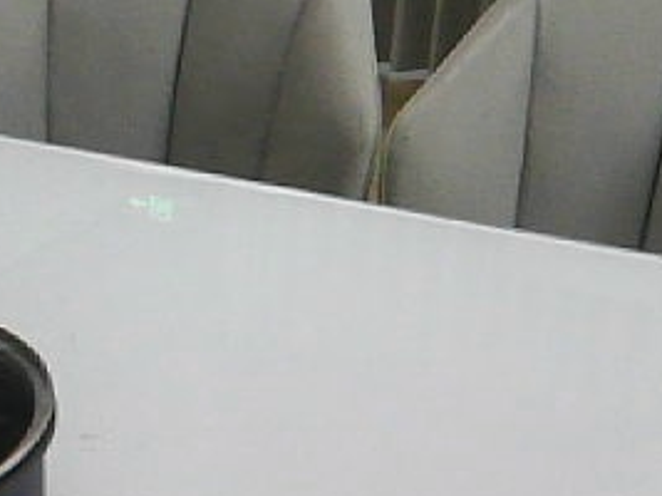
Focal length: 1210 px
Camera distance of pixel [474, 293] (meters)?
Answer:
0.798 m
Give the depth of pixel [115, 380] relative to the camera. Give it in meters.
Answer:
0.666 m
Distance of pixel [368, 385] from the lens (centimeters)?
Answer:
67.8 cm
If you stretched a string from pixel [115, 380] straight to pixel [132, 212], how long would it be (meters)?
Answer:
0.245 m
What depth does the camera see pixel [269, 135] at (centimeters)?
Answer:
119.9 cm
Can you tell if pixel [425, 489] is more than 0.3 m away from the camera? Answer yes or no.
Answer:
yes
